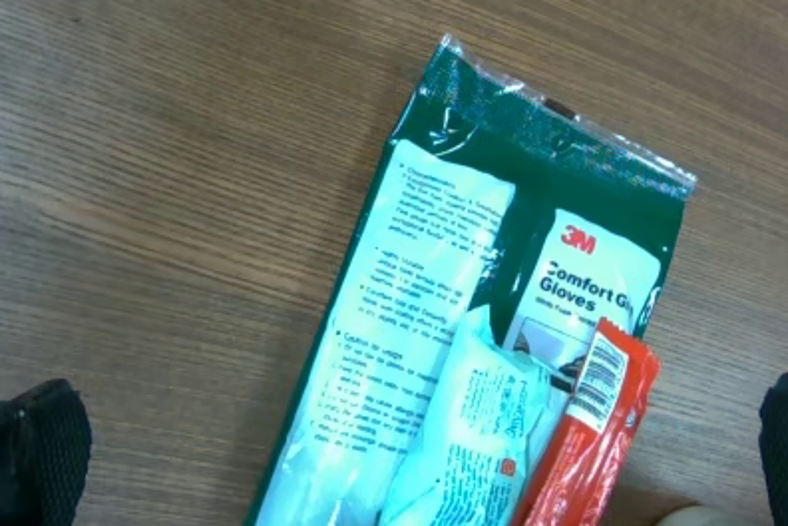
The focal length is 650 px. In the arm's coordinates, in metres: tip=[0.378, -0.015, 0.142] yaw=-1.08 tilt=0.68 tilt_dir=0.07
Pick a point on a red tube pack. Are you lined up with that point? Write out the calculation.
Red tube pack: at (576, 475)
Spot straight below the gripper: (290, 338)
Offset right in the image: about 0.091 m
Offset up in the image: about -0.043 m
Image right, in the arm's axes = (cos(yaw), sin(yaw)) = (cos(-1.08), sin(-1.08)) = (0.471, -0.882)
Image up, in the arm's axes = (-sin(yaw), cos(yaw)) = (0.882, 0.471)
Move = offset right * image right + offset up * image up = 0.091 * (0.471, -0.882) + (-0.043) * (0.882, 0.471) = (0.005, -0.101) m
New position = tip + move = (0.378, -0.015) + (0.005, -0.101) = (0.383, -0.116) m
Length of the move = sqrt(0.005^2 + (-0.101)^2) = 0.101 m
Lined up (within 0.02 m)? 0.101 >= 0.02, so no
